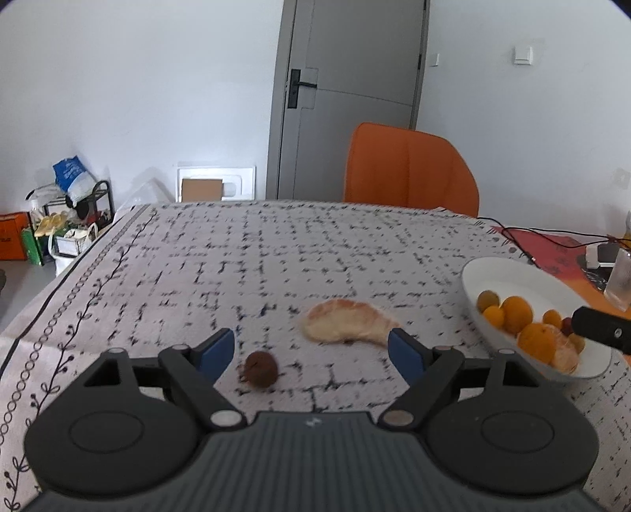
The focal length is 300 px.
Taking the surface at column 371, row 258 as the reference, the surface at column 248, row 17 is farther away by 79.5 cm.
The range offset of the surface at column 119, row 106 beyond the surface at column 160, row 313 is 101.6 cm.
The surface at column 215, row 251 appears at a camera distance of 33.1 cm.
